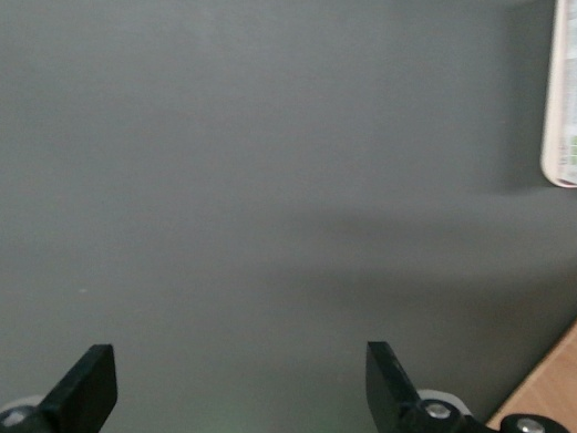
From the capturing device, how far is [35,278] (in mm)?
604

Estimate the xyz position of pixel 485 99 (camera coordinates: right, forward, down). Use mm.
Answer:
(234, 518, -140)

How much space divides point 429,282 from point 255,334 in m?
0.25

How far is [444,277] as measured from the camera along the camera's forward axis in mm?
582

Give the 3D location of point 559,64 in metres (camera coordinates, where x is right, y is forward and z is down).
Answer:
(0.312, 0.505, -0.175)

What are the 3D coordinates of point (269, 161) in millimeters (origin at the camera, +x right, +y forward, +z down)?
(-25, 547, -71)

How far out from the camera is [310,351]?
2.030ft

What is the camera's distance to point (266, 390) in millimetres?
640

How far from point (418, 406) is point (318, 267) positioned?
1.560 ft

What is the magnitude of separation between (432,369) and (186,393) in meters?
0.36

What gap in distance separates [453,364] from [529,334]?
0.11m

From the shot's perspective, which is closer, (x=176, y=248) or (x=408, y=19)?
(x=408, y=19)

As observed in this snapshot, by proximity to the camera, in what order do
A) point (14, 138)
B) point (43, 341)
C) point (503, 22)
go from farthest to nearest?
point (43, 341), point (14, 138), point (503, 22)

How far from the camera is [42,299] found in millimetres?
613

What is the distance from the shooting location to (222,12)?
0.50m

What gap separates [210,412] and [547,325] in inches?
19.54

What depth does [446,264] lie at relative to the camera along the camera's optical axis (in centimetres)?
57.6

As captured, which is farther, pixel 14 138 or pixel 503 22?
pixel 14 138

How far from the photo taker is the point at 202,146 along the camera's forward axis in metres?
0.55

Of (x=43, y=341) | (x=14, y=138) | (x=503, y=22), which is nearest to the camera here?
(x=503, y=22)

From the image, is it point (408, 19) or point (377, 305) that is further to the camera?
point (377, 305)

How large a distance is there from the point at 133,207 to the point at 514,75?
0.50 meters

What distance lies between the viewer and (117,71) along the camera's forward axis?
522 millimetres
